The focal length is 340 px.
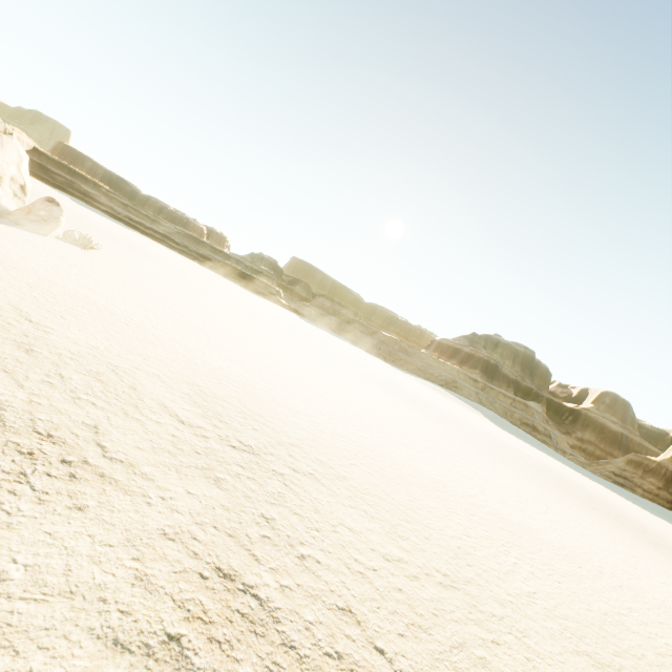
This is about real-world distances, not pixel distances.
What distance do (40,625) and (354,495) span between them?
466 centimetres

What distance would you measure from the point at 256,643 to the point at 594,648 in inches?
227

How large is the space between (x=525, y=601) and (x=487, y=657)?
2279 mm

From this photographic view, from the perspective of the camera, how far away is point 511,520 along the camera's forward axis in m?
9.55

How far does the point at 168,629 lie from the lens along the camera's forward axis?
2.46 m

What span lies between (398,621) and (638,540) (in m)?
22.2

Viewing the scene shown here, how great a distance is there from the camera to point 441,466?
37.6 feet

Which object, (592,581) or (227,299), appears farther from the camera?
(227,299)

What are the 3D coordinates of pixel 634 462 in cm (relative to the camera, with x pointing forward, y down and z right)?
(6988, 2631, 6212)

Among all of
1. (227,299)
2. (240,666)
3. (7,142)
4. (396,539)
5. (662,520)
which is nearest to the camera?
(240,666)

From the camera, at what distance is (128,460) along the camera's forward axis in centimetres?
398

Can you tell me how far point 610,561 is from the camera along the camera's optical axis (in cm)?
1070

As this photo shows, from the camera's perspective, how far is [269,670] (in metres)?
2.54

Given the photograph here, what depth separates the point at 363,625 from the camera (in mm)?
3393

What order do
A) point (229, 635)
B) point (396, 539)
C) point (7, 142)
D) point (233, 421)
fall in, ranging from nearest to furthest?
1. point (229, 635)
2. point (396, 539)
3. point (233, 421)
4. point (7, 142)

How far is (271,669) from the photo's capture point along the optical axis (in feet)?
8.39

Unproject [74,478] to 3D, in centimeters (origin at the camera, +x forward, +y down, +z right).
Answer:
(334, 141, -260)

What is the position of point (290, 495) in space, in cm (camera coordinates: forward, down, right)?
(502, 238, -68)

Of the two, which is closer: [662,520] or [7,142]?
[7,142]

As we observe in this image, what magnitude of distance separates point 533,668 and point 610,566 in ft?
29.3

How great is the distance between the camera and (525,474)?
66.8 ft

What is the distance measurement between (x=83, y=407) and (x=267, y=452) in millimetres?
2845

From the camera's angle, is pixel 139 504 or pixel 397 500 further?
pixel 397 500
